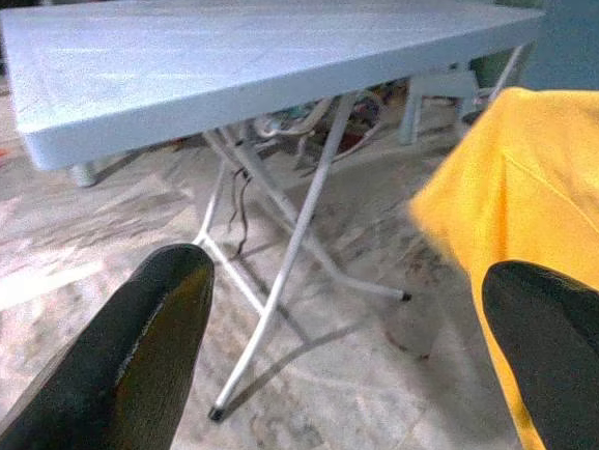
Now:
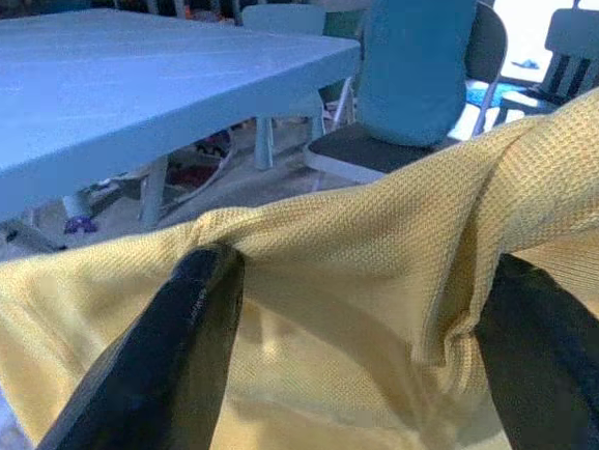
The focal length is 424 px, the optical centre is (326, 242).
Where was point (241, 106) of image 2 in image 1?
[436, 55]
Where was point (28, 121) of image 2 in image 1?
[286, 50]
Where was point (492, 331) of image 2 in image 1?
out of view
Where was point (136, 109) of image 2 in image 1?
[360, 48]
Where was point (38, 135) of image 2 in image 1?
[297, 58]
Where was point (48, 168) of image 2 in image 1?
[306, 78]
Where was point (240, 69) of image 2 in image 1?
[436, 28]
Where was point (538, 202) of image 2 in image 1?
out of view
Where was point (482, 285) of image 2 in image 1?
out of view
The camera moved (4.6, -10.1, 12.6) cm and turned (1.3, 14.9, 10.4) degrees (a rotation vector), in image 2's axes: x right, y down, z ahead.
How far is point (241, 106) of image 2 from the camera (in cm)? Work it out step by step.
Same point in image 1: (436, 55)
Lens distortion: small
Without the rotation = (436, 55) rotated by (-1.3, -14.9, -10.4) degrees = (290, 64)
Disparity in x = 290 - 241 = 49 px
Pixels from centre = 290 - 326 = -36 px
Depth = (focal length · move right - pixels from centre · move ahead) / disparity = (424 · 4.6 - (-36) · 12.6) / 49 = (1950.4 - (-453.6)) / 49 = 2404 / 49 = 49.1 cm
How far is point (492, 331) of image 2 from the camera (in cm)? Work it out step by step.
Same point in image 1: out of view, so can't triangulate
Estimated depth ≈ 8.8 cm
